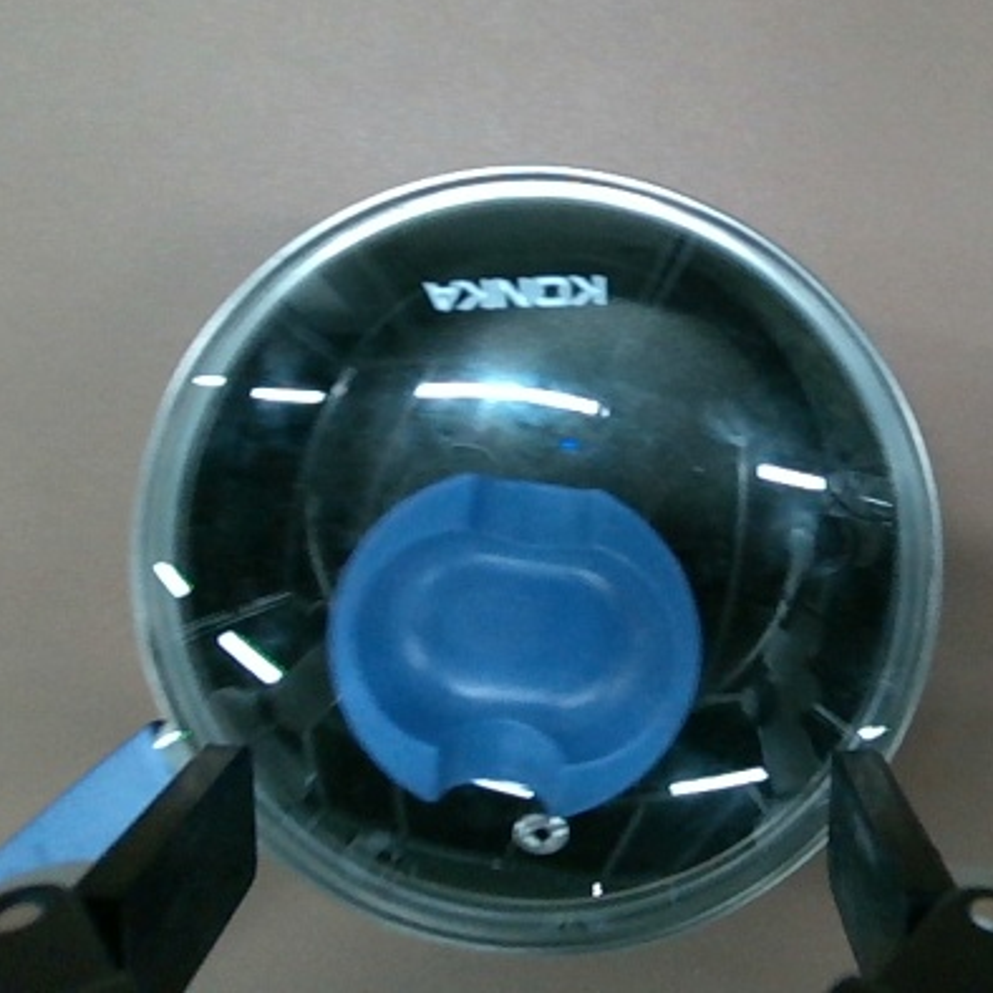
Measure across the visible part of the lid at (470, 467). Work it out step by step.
Actual span ≈ 17.1 cm
Edge pixels: (297, 243), (785, 872)
Span in the image = √((785 - 297)² + (872 - 243)²) = 796 px
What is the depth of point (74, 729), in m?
0.300
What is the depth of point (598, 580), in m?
0.166
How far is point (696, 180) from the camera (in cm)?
28.5
